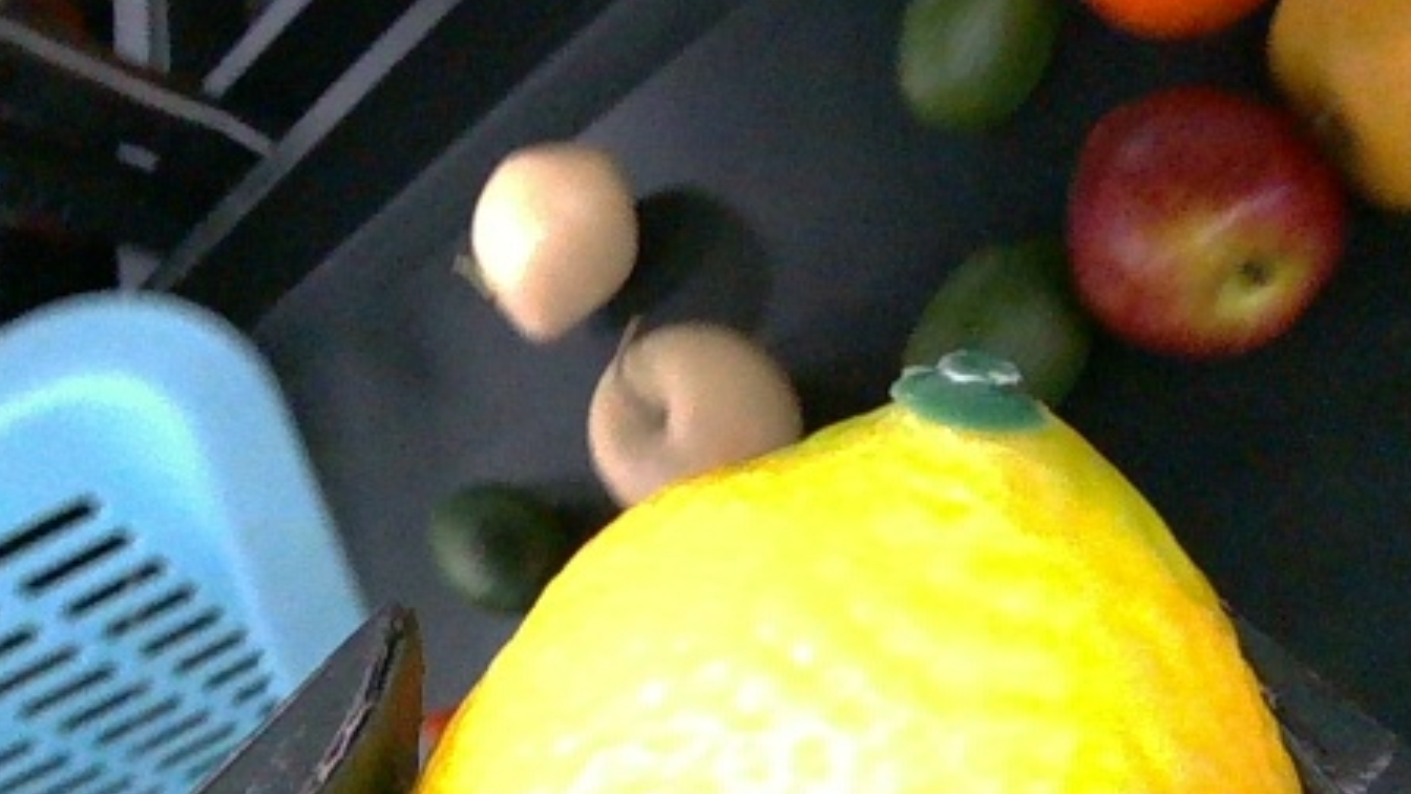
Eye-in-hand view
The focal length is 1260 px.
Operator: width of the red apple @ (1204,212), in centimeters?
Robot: That'd be about 7.9 centimeters.
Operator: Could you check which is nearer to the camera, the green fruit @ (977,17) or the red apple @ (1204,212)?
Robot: The red apple is in front.
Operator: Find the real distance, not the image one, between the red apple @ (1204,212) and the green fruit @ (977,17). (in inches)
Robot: Roughly 5.1 inches in a straight line.
